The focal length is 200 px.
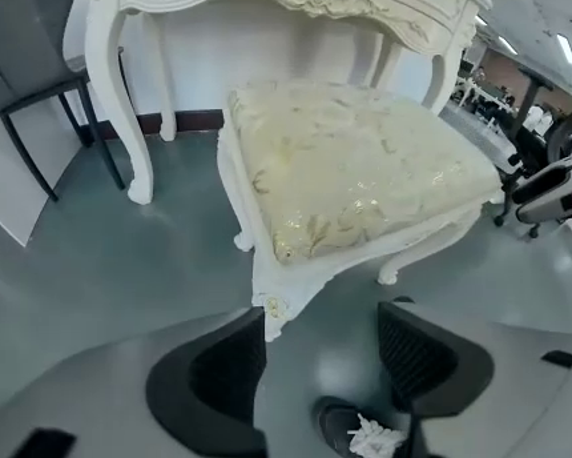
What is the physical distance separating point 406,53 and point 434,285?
3.269 feet

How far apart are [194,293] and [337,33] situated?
1041 mm

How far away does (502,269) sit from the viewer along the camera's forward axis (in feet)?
1.847

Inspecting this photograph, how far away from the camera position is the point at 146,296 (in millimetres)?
456

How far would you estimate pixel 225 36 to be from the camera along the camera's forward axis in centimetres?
54.6

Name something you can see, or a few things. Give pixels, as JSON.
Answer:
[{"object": "grey chair", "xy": [3, 20]}, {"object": "stool", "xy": [350, 167]}]

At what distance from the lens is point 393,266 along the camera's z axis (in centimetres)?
45.3

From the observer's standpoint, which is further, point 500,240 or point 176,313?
point 500,240

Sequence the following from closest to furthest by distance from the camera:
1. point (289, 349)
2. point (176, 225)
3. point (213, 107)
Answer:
point (289, 349)
point (176, 225)
point (213, 107)

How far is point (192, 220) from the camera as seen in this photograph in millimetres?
591

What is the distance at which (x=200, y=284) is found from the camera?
0.492 m

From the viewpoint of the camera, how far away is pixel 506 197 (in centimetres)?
69.9

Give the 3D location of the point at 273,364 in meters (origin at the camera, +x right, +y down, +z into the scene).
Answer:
(-0.035, 0.296, 0.403)

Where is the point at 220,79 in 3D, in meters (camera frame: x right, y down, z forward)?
(-0.293, -0.604, 0.690)

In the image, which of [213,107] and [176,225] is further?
[213,107]

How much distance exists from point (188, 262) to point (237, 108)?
0.449m

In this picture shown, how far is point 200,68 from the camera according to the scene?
633 mm

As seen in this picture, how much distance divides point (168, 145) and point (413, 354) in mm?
988
